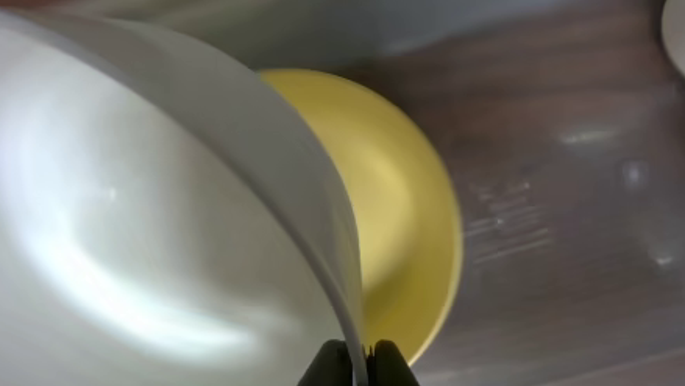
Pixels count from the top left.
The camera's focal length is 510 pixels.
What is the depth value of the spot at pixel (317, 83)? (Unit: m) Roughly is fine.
0.20 m
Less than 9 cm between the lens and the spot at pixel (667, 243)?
nope
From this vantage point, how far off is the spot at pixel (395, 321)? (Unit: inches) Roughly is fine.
8 in
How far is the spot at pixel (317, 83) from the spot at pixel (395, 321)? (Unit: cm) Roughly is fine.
10 cm
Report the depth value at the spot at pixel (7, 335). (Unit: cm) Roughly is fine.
13 cm
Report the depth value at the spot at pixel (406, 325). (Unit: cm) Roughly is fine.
21 cm
